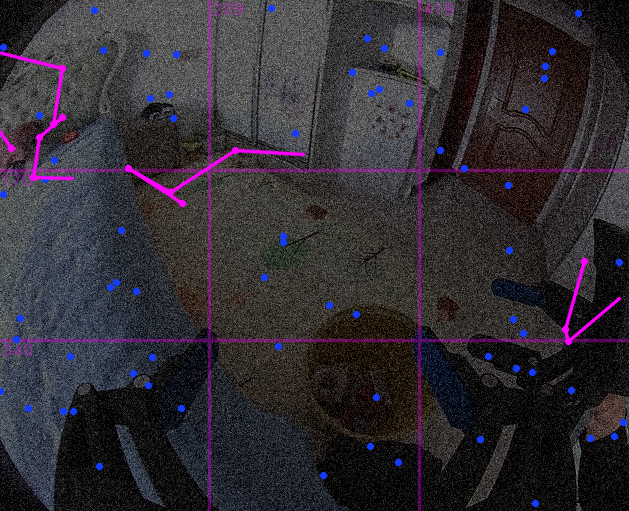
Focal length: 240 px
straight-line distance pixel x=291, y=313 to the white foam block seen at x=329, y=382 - 11.2 inches
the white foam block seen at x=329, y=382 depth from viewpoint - 21.7 inches
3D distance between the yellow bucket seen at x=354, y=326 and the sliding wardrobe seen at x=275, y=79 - 54.4 inches
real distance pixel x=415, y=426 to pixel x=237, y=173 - 61.1 inches
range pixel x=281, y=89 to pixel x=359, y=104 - 18.1 inches
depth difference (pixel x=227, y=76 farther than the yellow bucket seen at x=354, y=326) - 31.4 inches
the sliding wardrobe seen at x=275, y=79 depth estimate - 43.2 inches
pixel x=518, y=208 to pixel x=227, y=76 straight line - 106.2 inches
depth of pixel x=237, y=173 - 56.0 inches
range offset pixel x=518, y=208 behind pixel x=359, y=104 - 21.8 inches
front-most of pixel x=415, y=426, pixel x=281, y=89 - pixel x=415, y=426
